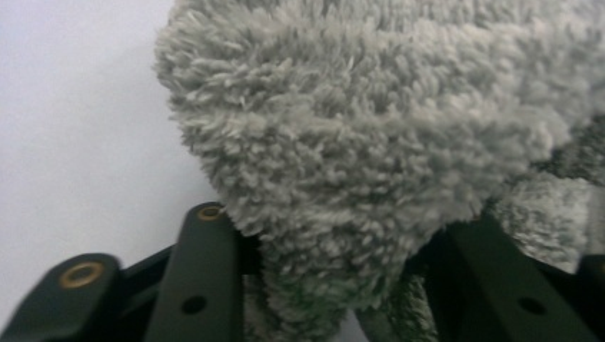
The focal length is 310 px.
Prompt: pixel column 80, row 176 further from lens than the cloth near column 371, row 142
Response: Yes

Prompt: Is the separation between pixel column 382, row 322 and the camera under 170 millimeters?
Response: Yes

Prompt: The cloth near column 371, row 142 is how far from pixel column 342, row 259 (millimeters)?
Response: That's roughly 27 millimeters.

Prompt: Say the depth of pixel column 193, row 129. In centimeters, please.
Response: I'd estimate 6.4 centimeters.

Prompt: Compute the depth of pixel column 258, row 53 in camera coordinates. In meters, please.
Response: The depth is 0.062 meters.

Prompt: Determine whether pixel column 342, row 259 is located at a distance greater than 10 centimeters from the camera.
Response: No

